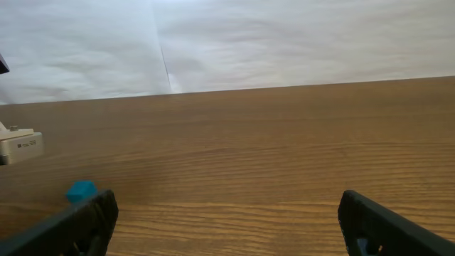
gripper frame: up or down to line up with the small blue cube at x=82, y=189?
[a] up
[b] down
[b] down
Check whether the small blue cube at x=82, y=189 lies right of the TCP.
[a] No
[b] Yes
[a] No
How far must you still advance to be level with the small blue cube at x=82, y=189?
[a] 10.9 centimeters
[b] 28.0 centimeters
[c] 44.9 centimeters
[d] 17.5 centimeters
[d] 17.5 centimeters
